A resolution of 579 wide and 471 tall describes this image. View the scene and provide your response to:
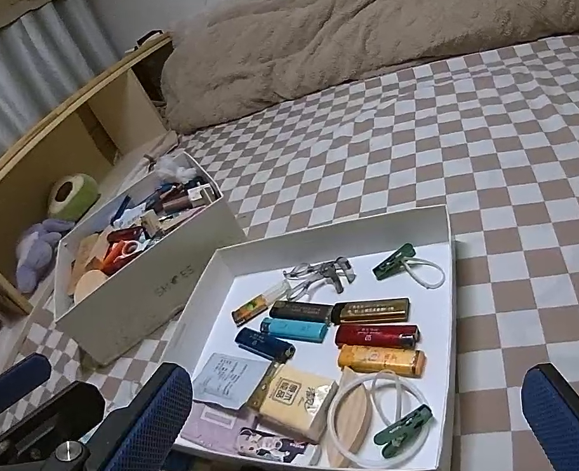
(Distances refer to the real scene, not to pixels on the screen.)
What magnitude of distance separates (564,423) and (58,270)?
700 millimetres

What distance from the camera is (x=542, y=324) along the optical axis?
276 millimetres

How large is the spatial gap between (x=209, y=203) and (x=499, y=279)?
1.355 feet

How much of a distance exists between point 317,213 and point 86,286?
0.359 m

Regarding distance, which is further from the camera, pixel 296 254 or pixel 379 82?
pixel 379 82

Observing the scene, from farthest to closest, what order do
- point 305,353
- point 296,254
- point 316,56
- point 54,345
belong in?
point 316,56
point 54,345
point 296,254
point 305,353

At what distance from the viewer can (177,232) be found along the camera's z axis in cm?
51.2

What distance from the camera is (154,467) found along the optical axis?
3.31 inches

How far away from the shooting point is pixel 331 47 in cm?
90.6

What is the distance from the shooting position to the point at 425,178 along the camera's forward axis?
0.506 m

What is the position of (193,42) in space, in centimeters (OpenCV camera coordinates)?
(-30.5, -56.7, 104.2)

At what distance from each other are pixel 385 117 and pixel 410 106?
0.177 ft

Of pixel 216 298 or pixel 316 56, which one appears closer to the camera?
pixel 216 298

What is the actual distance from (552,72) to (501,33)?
19.1 cm

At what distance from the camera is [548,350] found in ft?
0.841

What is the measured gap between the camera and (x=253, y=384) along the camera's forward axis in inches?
14.59

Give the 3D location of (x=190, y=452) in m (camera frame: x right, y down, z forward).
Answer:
(-0.106, 0.208, 0.334)

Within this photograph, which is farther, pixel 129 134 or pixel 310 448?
pixel 129 134

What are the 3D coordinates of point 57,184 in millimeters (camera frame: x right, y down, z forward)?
(-674, -151, 979)

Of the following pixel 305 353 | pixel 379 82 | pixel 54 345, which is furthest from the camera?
pixel 379 82

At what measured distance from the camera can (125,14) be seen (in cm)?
125.5

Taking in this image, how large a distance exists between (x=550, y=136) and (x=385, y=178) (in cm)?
25.0

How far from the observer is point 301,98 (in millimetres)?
991
